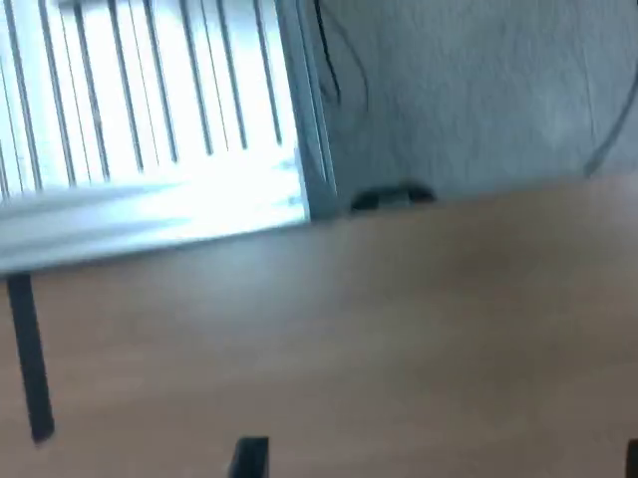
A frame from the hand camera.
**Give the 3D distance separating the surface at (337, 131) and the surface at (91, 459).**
Approximately 34.5 inches.

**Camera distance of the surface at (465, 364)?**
21.6 inches from the camera.

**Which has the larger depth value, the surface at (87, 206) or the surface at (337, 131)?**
The surface at (337, 131) is further away.

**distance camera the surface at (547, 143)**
Estimated at 49.6 inches.

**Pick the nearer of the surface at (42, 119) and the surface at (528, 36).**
The surface at (42, 119) is nearer the lens.

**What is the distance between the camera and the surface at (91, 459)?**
Approximately 22.8 inches.

